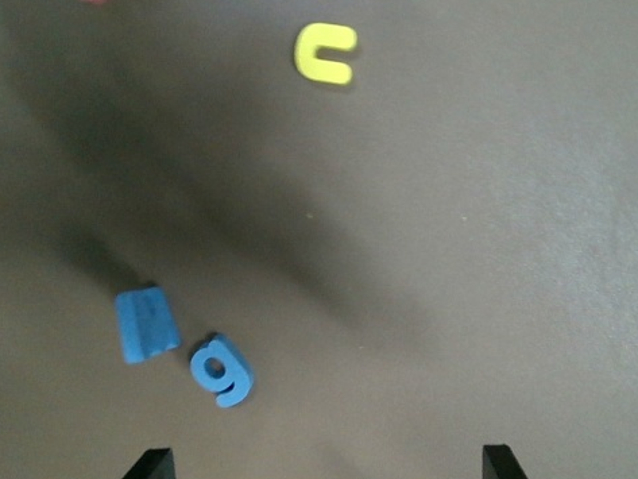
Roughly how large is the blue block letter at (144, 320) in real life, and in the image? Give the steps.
Actual size ≈ 3.1 cm
Edges: (137, 289), (154, 356)
Size in the image = √((154 - 137)² + (356 - 289)²) = 69 px
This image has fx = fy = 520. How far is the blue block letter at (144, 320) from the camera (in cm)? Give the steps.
Depth = focal length · actual size / size in the image = 520 · 3.1 / 69 = 23.4 cm
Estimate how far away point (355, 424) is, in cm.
26.2
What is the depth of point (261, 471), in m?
0.27
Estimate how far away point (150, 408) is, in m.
0.27
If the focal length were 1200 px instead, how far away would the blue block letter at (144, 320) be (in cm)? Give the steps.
Depth = focal length · actual size / size in the image = 1200 · 3.1 / 69 = 53.9 cm
